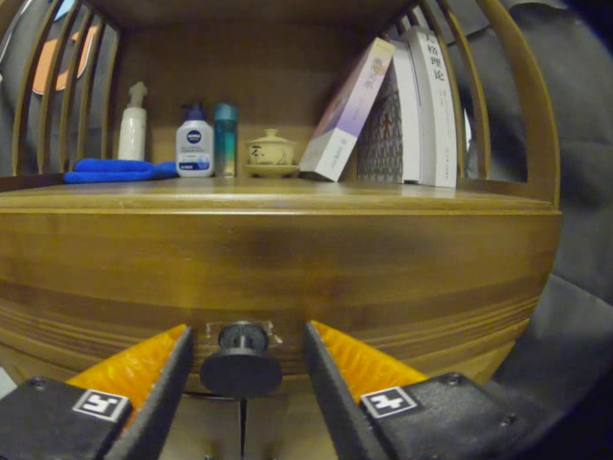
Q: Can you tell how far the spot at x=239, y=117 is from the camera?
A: 43.7 centimeters
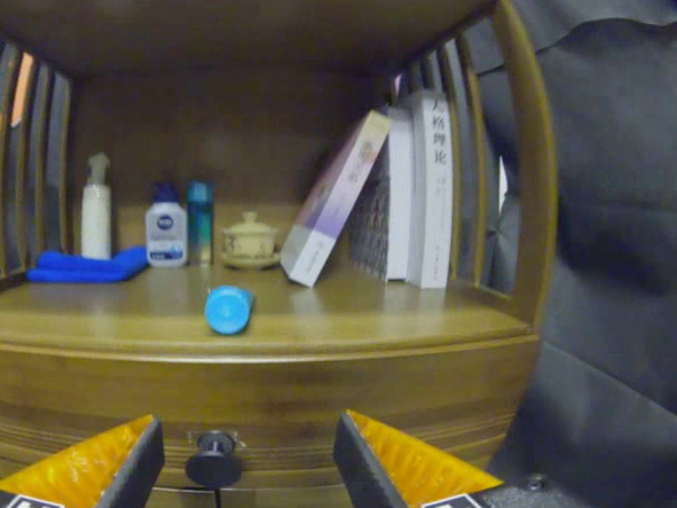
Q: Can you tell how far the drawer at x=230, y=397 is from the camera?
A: 22.1 centimeters
